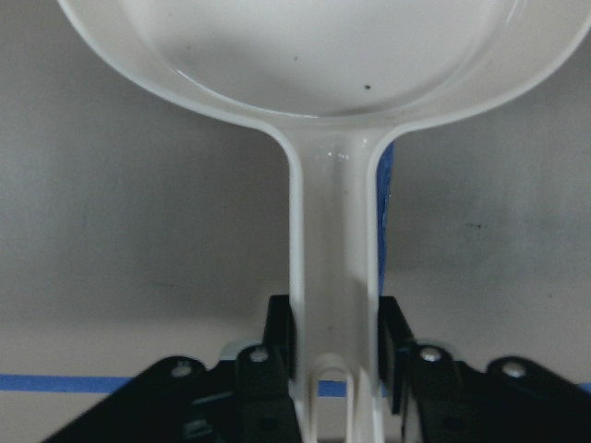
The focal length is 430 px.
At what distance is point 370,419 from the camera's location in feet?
0.447

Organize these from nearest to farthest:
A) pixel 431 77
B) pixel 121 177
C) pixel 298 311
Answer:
pixel 298 311, pixel 431 77, pixel 121 177

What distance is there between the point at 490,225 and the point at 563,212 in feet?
0.132

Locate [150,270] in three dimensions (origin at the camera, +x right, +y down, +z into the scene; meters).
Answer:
(-0.077, 0.026, 0.221)

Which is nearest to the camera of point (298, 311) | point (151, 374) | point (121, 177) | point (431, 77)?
point (151, 374)

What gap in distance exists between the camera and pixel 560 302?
229mm

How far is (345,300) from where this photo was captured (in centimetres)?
14.5

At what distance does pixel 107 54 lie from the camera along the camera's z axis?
15.1 cm

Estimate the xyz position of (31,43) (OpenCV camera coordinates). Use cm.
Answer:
(-13.2, -8.8, 21.0)

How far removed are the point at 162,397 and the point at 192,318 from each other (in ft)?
0.441

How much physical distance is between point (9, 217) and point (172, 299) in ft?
0.302

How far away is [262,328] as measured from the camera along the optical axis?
22.5 cm

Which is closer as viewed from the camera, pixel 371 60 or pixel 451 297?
pixel 371 60

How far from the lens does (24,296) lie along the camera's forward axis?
0.721 feet

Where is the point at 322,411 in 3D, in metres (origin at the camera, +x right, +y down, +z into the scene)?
(0.012, 0.101, 0.225)

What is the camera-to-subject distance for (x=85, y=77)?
0.697ft

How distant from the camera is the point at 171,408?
0.093 metres

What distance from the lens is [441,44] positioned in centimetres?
18.8

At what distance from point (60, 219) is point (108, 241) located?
2.6 centimetres

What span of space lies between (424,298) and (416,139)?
8.4 centimetres

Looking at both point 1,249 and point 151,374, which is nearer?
point 151,374

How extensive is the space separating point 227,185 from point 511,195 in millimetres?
149
